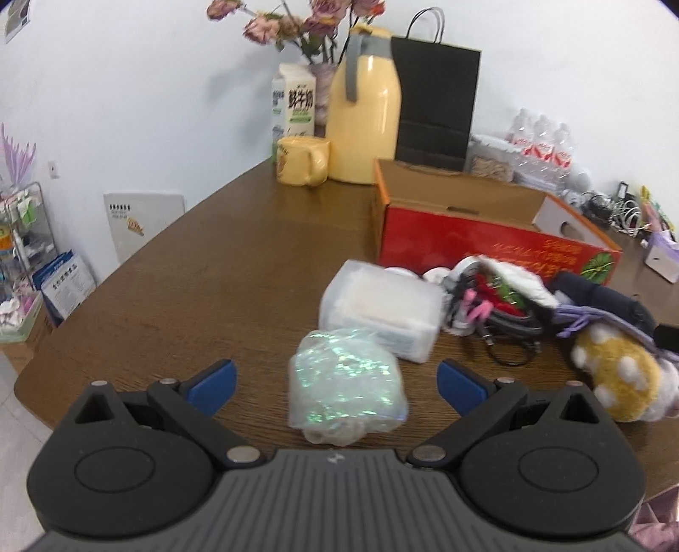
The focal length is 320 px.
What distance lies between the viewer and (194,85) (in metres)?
0.728

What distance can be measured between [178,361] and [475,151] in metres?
0.688

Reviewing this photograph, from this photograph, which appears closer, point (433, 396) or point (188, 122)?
point (433, 396)

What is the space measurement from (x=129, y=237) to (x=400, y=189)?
1082 mm

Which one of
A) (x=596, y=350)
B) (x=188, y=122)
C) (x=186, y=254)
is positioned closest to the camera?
(x=596, y=350)

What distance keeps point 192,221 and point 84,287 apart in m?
1.249

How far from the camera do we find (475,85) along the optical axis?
535 millimetres

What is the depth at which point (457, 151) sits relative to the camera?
63.0 cm

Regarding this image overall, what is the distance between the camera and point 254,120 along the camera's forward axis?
774 millimetres

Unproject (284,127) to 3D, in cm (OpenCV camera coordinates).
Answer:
(-11.0, -32.7, 59.9)

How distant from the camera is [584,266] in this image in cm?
30.3

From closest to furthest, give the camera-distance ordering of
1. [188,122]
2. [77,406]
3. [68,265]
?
1. [77,406]
2. [188,122]
3. [68,265]

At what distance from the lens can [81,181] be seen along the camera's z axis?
95.0 cm

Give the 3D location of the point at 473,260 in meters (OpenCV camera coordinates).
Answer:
(0.128, -0.022, 0.279)

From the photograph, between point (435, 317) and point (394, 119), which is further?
point (394, 119)

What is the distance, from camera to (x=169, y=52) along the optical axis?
0.667m

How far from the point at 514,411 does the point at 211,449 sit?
8.2 centimetres

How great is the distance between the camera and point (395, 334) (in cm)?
20.8

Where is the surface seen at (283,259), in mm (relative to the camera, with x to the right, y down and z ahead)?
(-58, -26, 334)

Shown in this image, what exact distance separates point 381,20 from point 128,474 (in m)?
0.875

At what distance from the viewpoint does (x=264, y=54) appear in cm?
66.5

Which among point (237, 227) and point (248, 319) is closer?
point (248, 319)

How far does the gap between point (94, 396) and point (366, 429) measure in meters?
0.126
